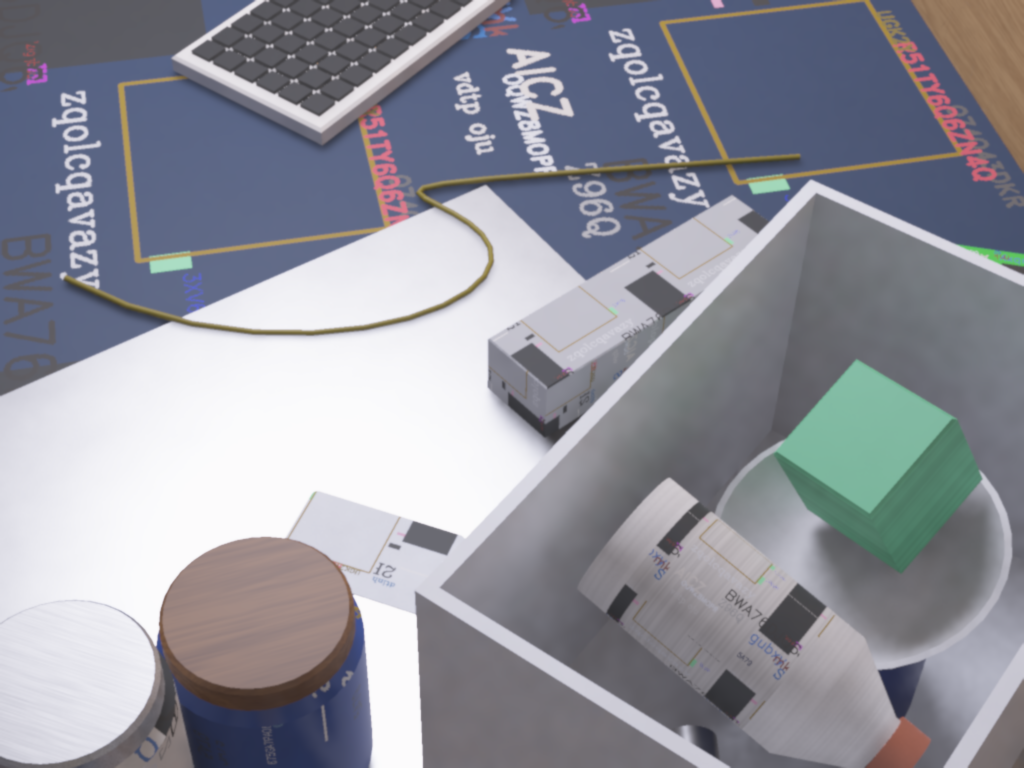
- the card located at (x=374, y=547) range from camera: 0.868 metres.
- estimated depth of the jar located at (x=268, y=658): 0.690 metres.
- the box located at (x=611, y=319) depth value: 0.928 metres.
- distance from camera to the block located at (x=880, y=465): 0.695 metres.
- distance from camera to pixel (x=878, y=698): 0.653 metres.
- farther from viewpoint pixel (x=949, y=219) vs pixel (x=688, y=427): Pixel (x=949, y=219).
